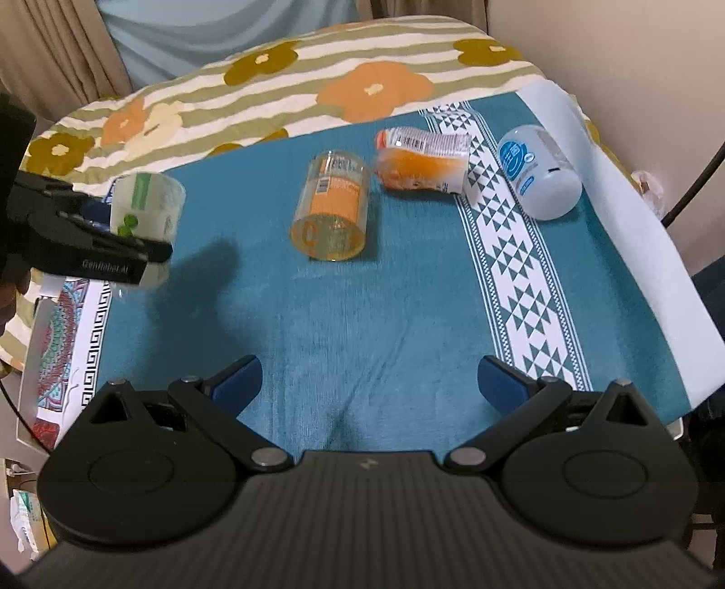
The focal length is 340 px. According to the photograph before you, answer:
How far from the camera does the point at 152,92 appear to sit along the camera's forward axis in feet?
3.097

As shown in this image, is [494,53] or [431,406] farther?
[494,53]

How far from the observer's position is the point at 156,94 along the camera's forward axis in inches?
36.53

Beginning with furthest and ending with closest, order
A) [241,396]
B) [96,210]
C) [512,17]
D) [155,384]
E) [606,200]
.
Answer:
1. [512,17]
2. [155,384]
3. [606,200]
4. [96,210]
5. [241,396]

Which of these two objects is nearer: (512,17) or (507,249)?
(507,249)

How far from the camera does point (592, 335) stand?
0.222m

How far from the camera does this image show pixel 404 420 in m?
0.220

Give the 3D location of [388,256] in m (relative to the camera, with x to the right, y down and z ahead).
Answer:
(0.018, -0.021, 0.287)

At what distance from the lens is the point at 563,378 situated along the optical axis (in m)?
0.214

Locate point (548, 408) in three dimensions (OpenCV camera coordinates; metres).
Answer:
(0.045, 0.032, 0.071)

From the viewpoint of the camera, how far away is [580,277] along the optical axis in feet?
0.811

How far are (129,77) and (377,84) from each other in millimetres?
1352

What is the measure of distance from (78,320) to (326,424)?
1.146 ft

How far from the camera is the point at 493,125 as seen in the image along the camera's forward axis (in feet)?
1.165

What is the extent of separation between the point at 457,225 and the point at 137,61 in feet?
5.677

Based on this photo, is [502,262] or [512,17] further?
[512,17]

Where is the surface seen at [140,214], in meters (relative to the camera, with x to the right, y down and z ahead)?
(-0.166, -0.049, 0.205)

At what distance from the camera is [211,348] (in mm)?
268

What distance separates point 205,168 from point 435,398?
1.287 ft

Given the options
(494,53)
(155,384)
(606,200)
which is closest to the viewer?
(606,200)

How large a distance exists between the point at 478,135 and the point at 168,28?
1545mm

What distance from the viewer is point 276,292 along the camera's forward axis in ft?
0.939

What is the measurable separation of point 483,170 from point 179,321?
1.106 feet
